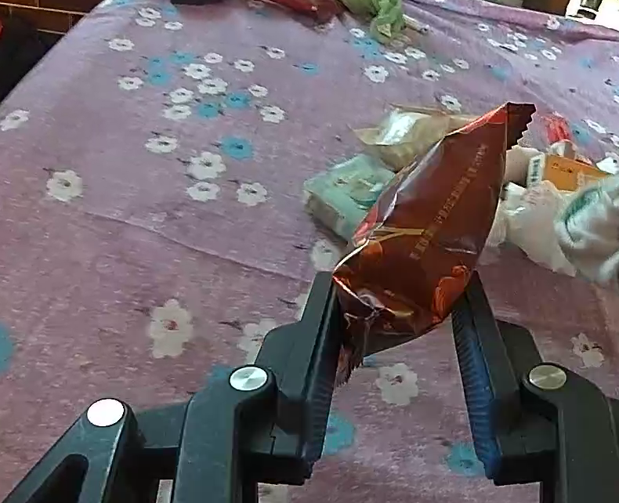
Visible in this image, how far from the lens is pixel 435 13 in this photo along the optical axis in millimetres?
578

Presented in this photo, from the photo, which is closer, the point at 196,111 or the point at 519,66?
the point at 196,111

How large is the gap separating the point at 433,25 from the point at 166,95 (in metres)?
0.367

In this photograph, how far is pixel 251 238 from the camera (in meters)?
0.255

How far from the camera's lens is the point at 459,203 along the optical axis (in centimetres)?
10.6

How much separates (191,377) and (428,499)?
107mm

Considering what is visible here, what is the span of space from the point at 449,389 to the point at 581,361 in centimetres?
7.9

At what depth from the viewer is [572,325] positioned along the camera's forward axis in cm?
23.7

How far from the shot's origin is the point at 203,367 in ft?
0.657

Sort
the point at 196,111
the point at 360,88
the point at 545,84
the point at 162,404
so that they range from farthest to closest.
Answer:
the point at 545,84
the point at 360,88
the point at 196,111
the point at 162,404

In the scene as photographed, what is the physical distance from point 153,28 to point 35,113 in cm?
17.5

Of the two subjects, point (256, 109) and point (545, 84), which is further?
point (545, 84)

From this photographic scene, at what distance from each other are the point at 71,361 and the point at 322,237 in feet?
0.481

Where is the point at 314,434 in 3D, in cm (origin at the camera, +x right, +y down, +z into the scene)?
(0.0, 3.3, 8.2)

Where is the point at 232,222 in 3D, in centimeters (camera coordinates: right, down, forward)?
(-4.2, -1.5, 26.1)

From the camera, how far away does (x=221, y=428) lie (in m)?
0.075

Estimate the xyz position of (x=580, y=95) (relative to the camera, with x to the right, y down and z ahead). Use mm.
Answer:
(313, -175, 472)

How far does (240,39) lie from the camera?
421mm

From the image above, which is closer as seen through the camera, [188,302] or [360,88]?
[188,302]

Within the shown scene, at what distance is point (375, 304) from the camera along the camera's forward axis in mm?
99

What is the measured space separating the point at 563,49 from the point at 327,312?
68.2cm

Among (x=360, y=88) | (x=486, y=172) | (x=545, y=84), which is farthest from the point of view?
(x=545, y=84)

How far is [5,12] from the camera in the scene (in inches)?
34.48
